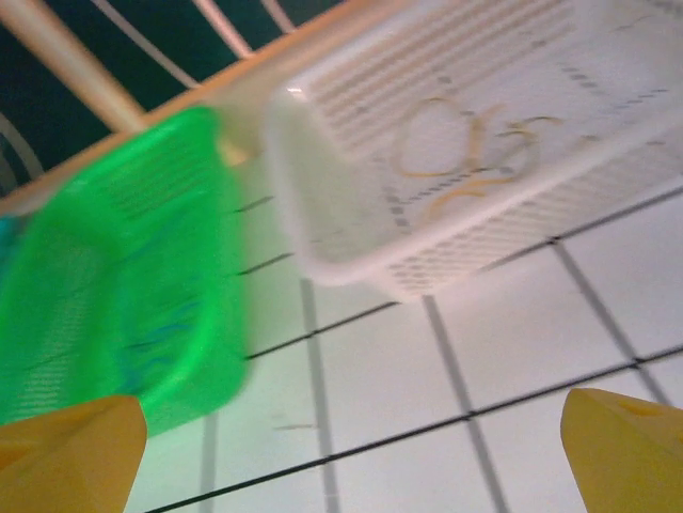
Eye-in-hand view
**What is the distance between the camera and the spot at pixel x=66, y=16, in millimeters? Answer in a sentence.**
The spot at pixel x=66, y=16 appears at a camera distance of 415 millimeters.

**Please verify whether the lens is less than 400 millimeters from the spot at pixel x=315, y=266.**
Yes.

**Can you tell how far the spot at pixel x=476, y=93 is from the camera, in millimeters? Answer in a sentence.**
The spot at pixel x=476, y=93 has a depth from the camera of 421 millimeters.

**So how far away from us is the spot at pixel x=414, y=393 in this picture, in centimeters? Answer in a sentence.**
The range from the camera to the spot at pixel x=414, y=393 is 28.5 centimeters.

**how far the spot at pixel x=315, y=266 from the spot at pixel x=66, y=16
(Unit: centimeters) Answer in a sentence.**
The distance of the spot at pixel x=315, y=266 from the spot at pixel x=66, y=16 is about 39.5 centimeters.

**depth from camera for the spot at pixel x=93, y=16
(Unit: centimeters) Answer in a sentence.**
Relative to the camera, the spot at pixel x=93, y=16 sits at a depth of 41.7 centimeters.

